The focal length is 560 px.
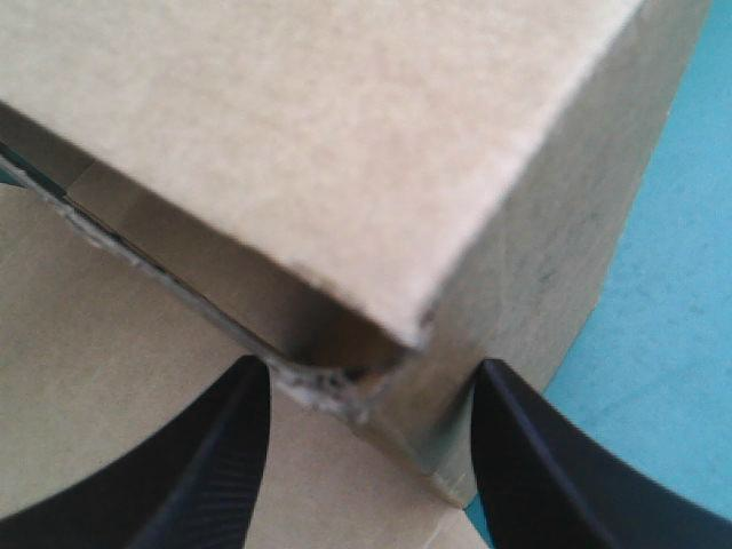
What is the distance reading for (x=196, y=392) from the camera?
26.3cm

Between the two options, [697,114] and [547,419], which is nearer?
[547,419]

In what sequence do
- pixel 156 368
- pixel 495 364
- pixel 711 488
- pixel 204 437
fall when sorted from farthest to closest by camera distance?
pixel 156 368
pixel 711 488
pixel 495 364
pixel 204 437

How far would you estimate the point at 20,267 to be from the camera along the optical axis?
1.026 feet

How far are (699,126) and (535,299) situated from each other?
201 millimetres

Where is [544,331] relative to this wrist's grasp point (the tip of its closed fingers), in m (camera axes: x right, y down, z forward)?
(0.050, -0.009, 0.038)

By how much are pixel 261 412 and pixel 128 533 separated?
0.168 feet

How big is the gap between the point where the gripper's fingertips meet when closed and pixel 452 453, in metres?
0.030

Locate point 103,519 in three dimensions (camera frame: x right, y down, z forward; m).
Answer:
(-0.029, 0.030, 0.064)

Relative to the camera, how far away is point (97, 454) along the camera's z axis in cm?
25.9

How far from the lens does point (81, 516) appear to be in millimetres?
64

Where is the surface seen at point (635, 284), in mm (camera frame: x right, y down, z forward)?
(117, 16, 247)

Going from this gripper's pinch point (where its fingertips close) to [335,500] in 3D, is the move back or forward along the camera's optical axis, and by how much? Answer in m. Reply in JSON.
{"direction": "forward", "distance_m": 0.112}

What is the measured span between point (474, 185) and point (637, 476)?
0.150 feet

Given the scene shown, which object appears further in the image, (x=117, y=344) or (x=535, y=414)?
(x=117, y=344)

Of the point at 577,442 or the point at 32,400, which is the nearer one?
the point at 577,442

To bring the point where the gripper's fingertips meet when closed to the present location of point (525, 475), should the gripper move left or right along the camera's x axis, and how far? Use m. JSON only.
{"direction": "right", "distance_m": 0.023}

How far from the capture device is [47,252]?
31.3 centimetres

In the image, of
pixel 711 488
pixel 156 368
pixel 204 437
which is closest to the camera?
pixel 204 437

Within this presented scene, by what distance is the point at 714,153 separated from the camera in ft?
0.864

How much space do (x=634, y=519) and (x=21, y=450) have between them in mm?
286

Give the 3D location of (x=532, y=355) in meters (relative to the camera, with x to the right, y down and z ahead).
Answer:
(0.048, 0.031, 0.163)

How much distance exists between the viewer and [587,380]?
0.770 ft

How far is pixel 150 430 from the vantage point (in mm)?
259

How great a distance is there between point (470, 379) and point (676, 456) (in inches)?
6.05

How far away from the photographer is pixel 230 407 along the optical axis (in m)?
0.094

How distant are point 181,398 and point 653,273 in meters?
0.219
